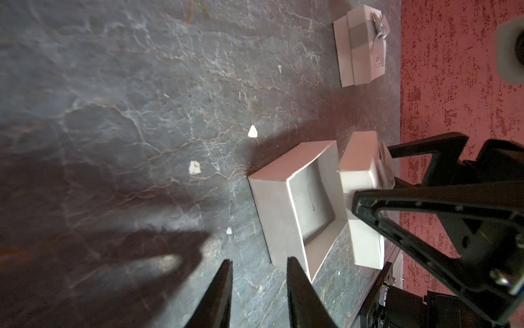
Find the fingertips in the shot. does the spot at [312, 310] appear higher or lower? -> lower
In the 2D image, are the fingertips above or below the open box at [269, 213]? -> below
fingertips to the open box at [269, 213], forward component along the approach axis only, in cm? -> 3 cm
